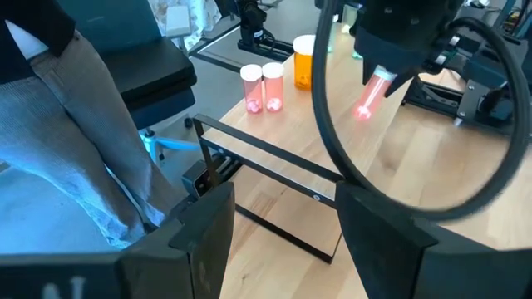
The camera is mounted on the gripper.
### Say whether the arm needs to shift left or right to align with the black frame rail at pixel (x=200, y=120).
left

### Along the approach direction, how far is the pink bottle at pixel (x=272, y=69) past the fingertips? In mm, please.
around 245 mm

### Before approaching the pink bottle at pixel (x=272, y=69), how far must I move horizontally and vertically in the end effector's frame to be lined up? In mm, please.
left 2 mm; up 32 mm

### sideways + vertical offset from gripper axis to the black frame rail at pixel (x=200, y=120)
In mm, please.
left 86 mm; down 23 mm

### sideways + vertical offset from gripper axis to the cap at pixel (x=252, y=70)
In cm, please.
left 2.6 cm; up 3.1 cm

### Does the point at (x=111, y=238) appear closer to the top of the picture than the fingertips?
no

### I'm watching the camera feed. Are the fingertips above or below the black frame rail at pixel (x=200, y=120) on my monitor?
below

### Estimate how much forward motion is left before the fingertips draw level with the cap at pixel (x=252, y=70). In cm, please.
around 24.5 cm

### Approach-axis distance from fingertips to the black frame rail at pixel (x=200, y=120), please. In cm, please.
around 20.9 cm

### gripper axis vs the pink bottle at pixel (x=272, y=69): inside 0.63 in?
no

